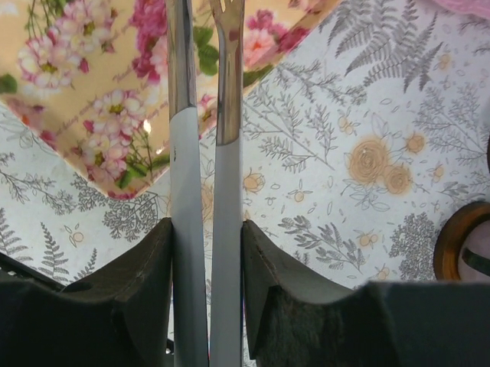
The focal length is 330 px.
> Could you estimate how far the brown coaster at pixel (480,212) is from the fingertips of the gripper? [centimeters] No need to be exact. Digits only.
34
